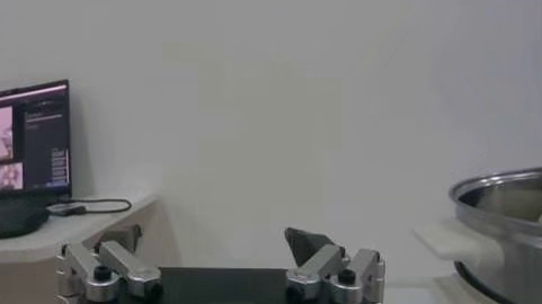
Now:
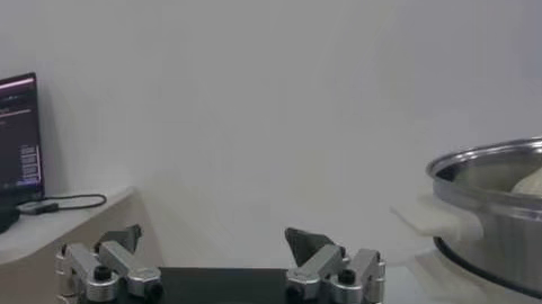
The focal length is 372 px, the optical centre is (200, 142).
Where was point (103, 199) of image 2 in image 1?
[128, 205]
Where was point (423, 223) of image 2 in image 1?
[442, 247]
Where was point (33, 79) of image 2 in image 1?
[65, 85]
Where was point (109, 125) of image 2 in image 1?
[136, 132]
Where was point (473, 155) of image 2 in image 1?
[499, 181]
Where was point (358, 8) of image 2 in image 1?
[387, 26]
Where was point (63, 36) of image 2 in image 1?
[96, 45]
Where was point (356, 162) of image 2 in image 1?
[379, 180]
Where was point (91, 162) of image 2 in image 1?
[117, 168]
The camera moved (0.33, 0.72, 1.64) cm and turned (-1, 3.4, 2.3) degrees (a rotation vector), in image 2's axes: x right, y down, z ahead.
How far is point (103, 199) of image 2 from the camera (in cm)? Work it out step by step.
Match in image 1: (128, 205)
Lens distortion: small
With the camera's turn undone = (128, 205) rotated by (1, -3.4, -2.3) degrees = (108, 202)
Parallax in x = 108 − 103 = 5 px, too small to triangulate
Estimated depth ≈ 58.5 cm
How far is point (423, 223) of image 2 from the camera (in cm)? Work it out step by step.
Match in image 1: (442, 247)
Lens distortion: small
With the camera's turn undone = (442, 247) rotated by (1, -3.4, -2.3) degrees = (414, 227)
Parallax in x = 414 − 423 = -9 px, too small to triangulate
Estimated depth ≈ 31.0 cm
